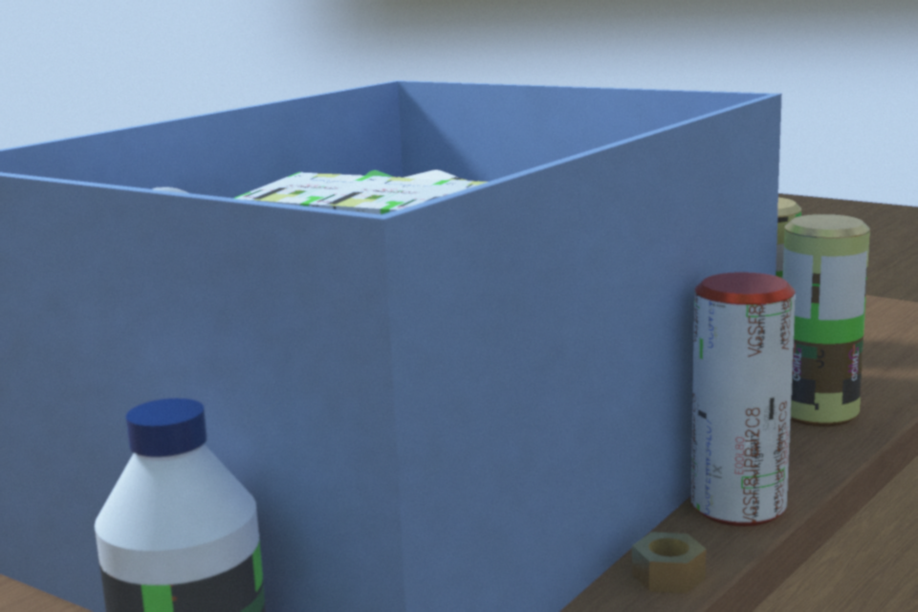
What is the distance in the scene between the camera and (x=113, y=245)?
0.539 meters

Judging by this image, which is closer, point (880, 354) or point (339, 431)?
point (339, 431)

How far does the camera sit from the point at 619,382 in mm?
625

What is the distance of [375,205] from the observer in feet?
2.189

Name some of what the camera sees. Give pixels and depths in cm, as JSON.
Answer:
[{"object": "can", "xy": [826, 316], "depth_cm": 79.2}]

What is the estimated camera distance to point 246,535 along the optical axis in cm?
48.4

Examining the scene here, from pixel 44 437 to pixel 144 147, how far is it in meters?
0.202

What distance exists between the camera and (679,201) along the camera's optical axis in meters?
0.657

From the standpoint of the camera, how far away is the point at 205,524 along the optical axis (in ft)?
1.544

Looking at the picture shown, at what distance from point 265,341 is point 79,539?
0.186m

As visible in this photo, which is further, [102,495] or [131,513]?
[102,495]

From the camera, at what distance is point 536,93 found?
85.5 centimetres

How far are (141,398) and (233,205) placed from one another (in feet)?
0.384

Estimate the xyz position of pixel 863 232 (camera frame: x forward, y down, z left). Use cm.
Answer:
(78.4, -4.7, -25.8)

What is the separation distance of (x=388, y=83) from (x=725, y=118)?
303 millimetres

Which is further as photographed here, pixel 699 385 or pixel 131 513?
pixel 699 385

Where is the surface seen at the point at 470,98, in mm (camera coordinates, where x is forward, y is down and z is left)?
(887, -150, -9)

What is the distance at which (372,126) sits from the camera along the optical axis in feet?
2.963
